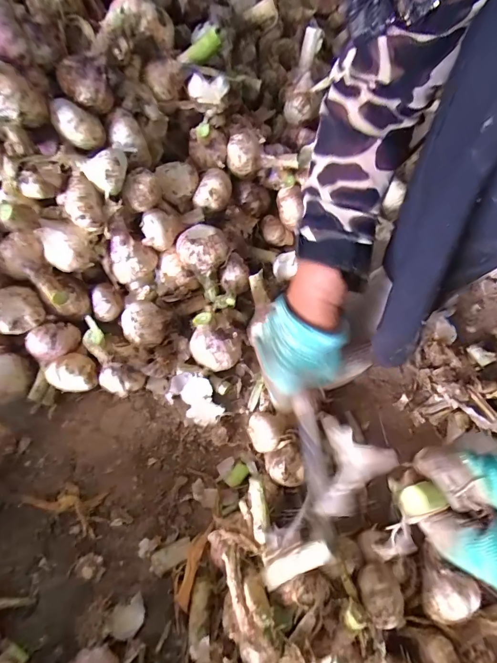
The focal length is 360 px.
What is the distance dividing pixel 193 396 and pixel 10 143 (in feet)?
1.035

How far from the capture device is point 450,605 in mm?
323

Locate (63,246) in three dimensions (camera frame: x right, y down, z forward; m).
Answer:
(-0.198, -0.091, 0.391)

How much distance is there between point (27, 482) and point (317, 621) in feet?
1.053

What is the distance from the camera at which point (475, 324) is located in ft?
1.633

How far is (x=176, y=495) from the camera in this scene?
402mm

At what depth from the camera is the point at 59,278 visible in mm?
428

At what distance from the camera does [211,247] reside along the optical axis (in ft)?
1.329

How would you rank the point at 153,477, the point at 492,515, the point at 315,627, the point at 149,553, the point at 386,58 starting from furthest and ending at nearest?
1. the point at 153,477
2. the point at 149,553
3. the point at 315,627
4. the point at 386,58
5. the point at 492,515

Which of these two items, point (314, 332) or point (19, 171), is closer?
point (314, 332)

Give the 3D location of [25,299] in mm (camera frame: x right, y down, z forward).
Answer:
(-246, -35, 403)

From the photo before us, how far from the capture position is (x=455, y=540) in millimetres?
196

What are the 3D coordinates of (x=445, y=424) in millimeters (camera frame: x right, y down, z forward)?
(232, 110, 430)

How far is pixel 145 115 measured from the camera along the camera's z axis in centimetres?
41.6

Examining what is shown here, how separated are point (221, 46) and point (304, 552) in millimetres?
535

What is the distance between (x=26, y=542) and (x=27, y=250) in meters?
0.308

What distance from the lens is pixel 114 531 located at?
38.1 centimetres

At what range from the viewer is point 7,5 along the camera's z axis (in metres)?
0.346

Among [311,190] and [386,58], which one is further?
[311,190]

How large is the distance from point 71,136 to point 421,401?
49.3cm

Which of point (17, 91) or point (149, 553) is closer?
point (17, 91)

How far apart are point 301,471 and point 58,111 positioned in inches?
16.99

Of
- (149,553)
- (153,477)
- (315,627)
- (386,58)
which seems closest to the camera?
(386,58)
